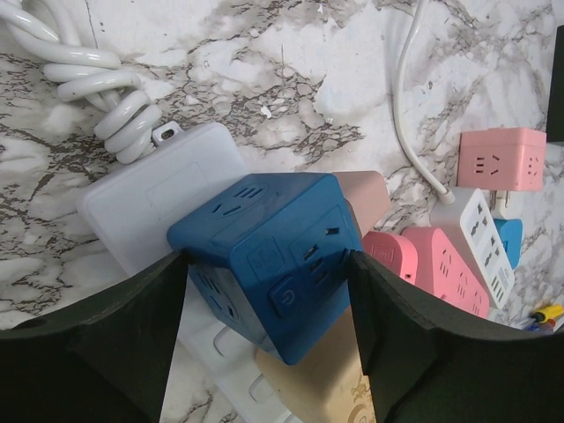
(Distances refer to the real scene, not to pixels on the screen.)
Euclidean distance pixel (x=450, y=282) to pixel (x=179, y=214):
10.1 inches
closer: pixel (x=407, y=81) or pixel (x=285, y=317):
Pixel (x=285, y=317)
viewer distance to pixel (x=317, y=260):
5.4 inches
estimated depth of pixel (x=179, y=214):
6.4 inches
pixel (x=407, y=81) → pixel (x=317, y=260) length:
9.1 inches
Distance (pixel (x=246, y=286), pixel (x=285, y=317)):
0.9 inches
pixel (x=21, y=106) observed depth:
5.9 inches
pixel (x=450, y=282) distance from lens:
12.2 inches
